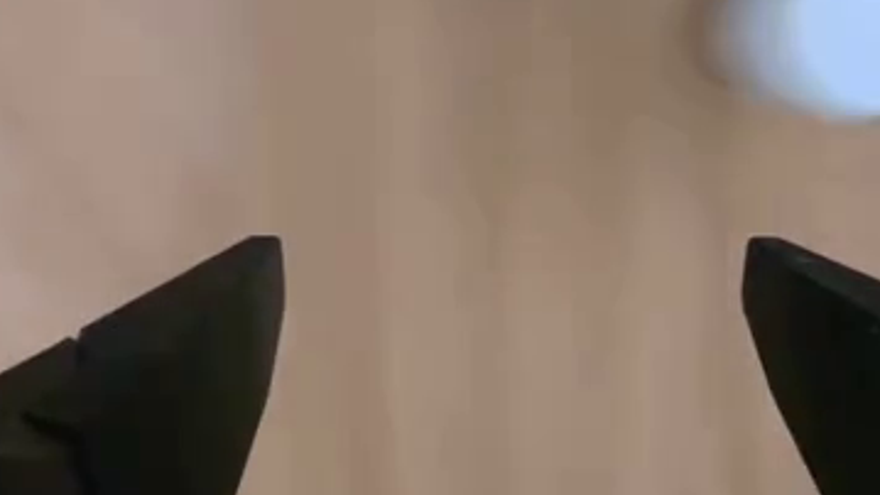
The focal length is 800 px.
forward distance from fingertips along the approach axis to the white cap at pixel (849, 23): 3.7cm
TCP correction for the white cap at pixel (849, 23): 5.7cm right and 2.6cm up
